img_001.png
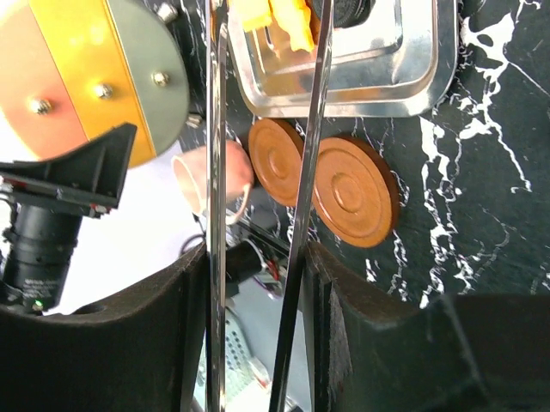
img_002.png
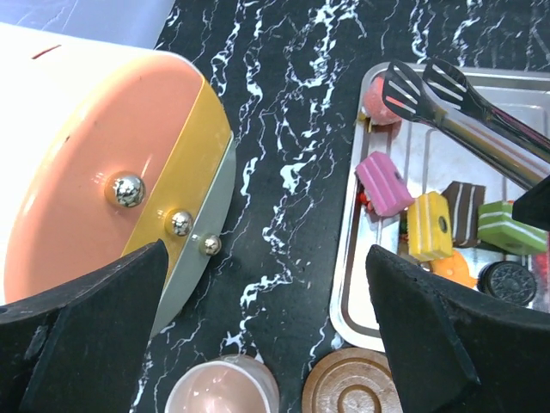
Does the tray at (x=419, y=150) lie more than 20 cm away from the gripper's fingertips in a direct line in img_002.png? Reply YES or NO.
YES
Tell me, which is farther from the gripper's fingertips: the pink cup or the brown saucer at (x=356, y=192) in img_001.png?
the pink cup
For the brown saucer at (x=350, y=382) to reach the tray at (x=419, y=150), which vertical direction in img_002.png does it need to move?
up
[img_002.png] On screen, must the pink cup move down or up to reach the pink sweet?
up
